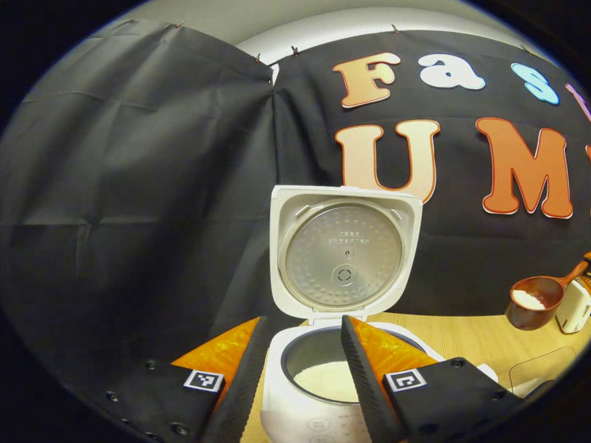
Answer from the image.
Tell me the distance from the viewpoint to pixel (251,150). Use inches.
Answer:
31.6 inches
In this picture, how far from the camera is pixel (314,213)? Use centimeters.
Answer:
31.1 centimeters
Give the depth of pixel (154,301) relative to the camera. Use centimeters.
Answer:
49.4 centimeters
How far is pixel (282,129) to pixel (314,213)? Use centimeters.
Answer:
73.2 centimeters
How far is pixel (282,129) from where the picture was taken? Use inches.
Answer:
34.6 inches
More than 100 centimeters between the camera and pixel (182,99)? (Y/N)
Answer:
N
